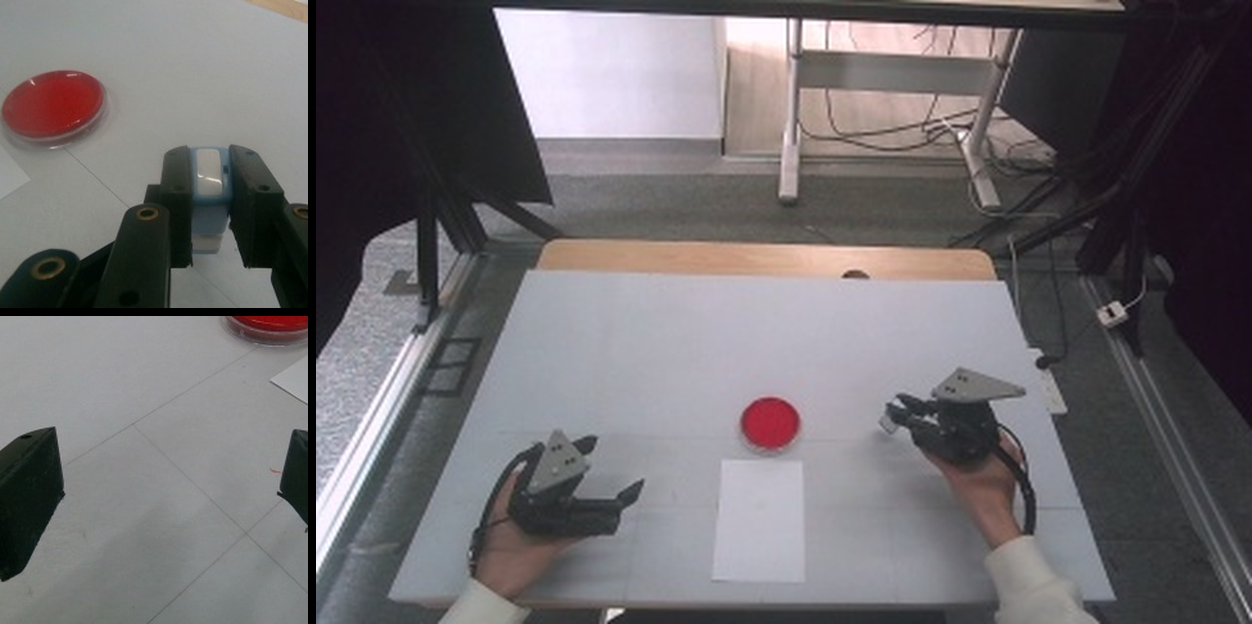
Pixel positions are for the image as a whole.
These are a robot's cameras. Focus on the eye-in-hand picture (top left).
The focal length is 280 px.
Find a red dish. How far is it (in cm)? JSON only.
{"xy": [53, 104], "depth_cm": 21.7}
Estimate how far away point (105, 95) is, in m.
0.225
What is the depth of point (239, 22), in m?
0.327
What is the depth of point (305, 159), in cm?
20.0
